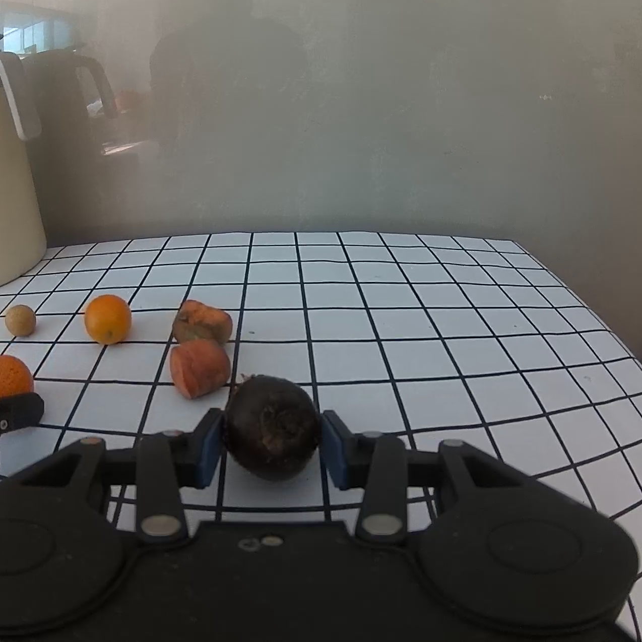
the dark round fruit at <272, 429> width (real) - 3.5 cm
